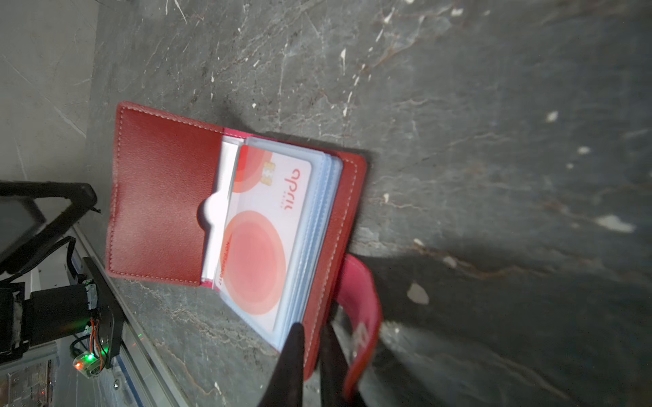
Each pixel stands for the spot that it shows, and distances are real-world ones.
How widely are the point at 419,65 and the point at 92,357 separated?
43.9 cm

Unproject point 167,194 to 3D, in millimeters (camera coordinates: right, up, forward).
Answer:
(-89, 5, 141)

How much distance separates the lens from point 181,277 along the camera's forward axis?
0.154 meters

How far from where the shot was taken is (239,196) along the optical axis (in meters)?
0.136

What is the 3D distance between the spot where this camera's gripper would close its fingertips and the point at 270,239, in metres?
0.046

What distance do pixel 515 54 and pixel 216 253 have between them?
0.168 metres

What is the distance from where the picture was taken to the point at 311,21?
4.87 inches

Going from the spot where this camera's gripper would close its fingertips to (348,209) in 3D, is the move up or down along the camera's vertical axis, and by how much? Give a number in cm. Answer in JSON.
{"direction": "up", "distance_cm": 4.8}

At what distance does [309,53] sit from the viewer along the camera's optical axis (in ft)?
0.406

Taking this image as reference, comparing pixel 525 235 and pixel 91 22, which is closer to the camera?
pixel 525 235

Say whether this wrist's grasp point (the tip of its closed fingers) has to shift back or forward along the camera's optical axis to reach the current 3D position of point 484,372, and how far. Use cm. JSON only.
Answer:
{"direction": "back", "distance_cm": 1.9}

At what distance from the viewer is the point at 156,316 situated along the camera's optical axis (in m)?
0.226

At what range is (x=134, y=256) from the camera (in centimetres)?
14.6

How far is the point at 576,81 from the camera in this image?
0.066 m

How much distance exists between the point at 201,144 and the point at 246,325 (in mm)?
110

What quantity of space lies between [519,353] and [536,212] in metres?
0.041

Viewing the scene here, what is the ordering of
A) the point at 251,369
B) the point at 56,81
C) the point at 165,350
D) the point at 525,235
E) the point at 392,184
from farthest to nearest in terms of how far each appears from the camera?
the point at 56,81 → the point at 165,350 → the point at 251,369 → the point at 392,184 → the point at 525,235

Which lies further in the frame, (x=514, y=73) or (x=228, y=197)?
(x=228, y=197)

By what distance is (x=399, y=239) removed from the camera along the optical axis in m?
0.092

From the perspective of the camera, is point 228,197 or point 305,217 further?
point 228,197

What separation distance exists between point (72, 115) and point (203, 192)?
601mm

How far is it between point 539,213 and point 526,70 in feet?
0.139

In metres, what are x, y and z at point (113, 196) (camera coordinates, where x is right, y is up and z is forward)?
(-0.120, 0.004, 0.139)

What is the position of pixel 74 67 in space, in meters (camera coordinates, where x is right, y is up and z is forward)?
(-0.503, 0.272, 0.484)

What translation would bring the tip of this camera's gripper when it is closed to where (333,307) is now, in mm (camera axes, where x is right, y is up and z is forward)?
(11, 4, 14)

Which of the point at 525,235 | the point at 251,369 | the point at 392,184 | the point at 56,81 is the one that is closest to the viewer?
the point at 525,235

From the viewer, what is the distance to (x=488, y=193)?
7.6cm
